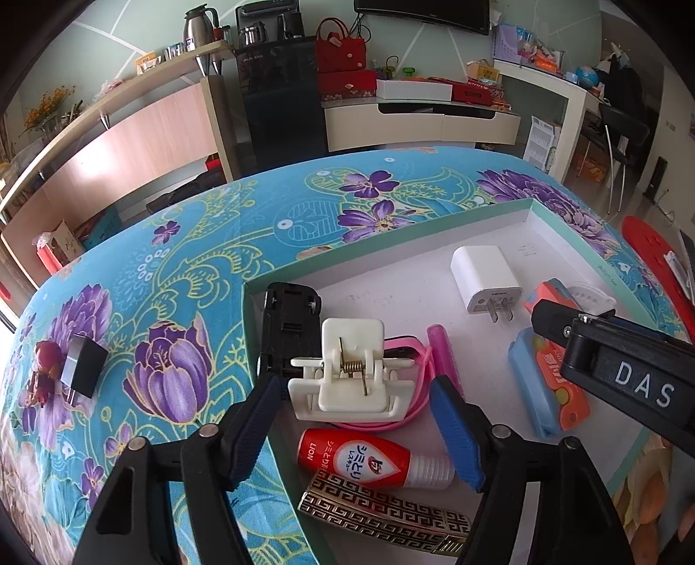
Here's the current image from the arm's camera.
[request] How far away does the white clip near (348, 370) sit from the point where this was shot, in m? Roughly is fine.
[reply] 0.09
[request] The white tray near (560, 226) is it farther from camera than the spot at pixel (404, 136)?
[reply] no
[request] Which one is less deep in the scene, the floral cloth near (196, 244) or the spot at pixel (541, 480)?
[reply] spot at pixel (541, 480)
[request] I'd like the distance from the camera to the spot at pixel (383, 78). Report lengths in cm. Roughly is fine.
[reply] 107
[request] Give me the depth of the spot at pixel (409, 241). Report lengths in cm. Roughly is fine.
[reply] 20
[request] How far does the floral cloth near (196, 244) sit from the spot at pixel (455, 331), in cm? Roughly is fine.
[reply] 25
